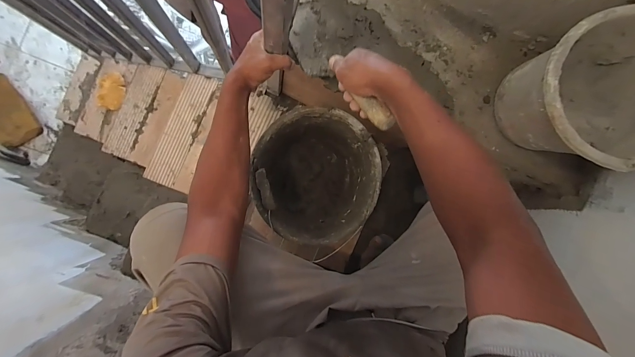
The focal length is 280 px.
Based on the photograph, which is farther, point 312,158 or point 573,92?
point 312,158

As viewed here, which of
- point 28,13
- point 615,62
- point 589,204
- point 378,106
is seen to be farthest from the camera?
point 28,13

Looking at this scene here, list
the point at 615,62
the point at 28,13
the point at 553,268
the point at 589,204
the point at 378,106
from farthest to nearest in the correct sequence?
the point at 28,13, the point at 589,204, the point at 615,62, the point at 378,106, the point at 553,268

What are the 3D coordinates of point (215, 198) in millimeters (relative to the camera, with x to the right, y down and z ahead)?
(-151, 30, 415)

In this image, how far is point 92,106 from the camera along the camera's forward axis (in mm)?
1303

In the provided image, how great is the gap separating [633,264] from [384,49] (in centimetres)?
56.5

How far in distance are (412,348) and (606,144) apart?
0.504 m

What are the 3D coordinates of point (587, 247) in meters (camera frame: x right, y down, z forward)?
(0.538, 0.138, 0.562)

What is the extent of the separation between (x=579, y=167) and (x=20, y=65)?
2.649 meters

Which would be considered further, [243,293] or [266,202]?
[266,202]

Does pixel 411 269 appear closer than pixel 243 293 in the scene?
No

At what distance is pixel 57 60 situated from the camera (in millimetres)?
1682

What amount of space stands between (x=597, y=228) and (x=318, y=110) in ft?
2.014

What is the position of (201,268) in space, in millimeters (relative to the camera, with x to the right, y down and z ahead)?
(-139, 108, 339)

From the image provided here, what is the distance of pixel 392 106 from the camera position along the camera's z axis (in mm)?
377

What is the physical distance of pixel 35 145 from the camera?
166.8 centimetres

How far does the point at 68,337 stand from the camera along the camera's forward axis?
624 mm

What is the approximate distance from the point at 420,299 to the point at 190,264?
1.332 feet

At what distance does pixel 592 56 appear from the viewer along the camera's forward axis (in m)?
0.528

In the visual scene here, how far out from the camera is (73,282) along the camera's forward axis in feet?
2.645

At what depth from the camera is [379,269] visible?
0.579m

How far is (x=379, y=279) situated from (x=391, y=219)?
30.5 cm

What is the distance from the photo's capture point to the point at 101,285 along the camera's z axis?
836 mm
